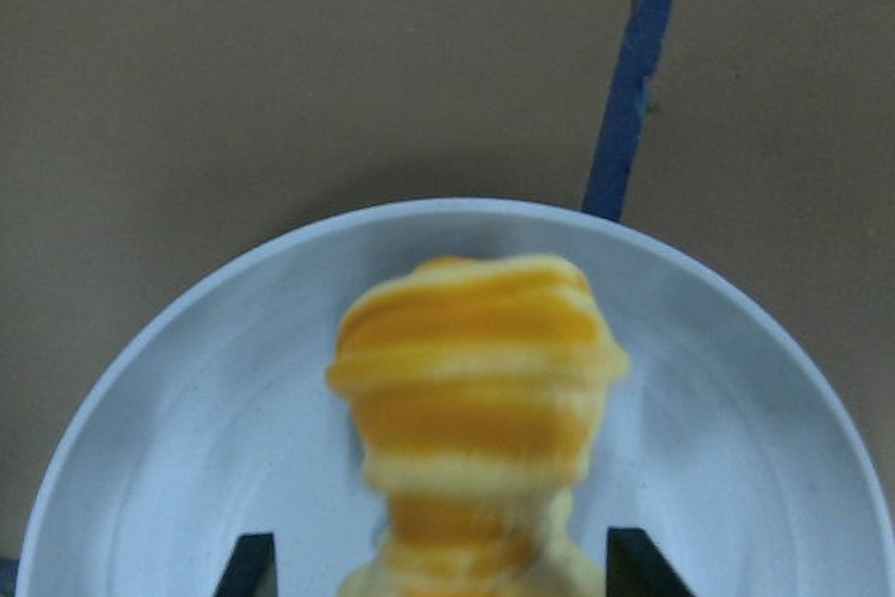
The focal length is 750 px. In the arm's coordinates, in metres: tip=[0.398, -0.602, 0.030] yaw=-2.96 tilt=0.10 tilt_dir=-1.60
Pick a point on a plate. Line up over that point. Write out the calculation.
Plate: pixel (210, 436)
Going straight down, the gripper lands at: (438, 564)
Gap right in the image ≈ -0.055 m
Gap up in the image ≈ 0.023 m
Image right, in the arm's axes = (cos(yaw), sin(yaw)) = (cos(-2.96), sin(-2.96)) = (-0.984, -0.181)
Image up, in the arm's axes = (-sin(yaw), cos(yaw)) = (0.181, -0.984)
Move = gap right × image right + gap up × image up = -0.055 × (-0.984, -0.181) + 0.023 × (0.181, -0.984) = (0.058, -0.013) m
New position = tip + move = (0.398, -0.602) + (0.058, -0.013) = (0.456, -0.615) m
Length of the move = √(0.058² + (-0.013)²) = 0.059 m
Lined up before the move (within 0.02 m)? 0.059 ≥ 0.02, so no
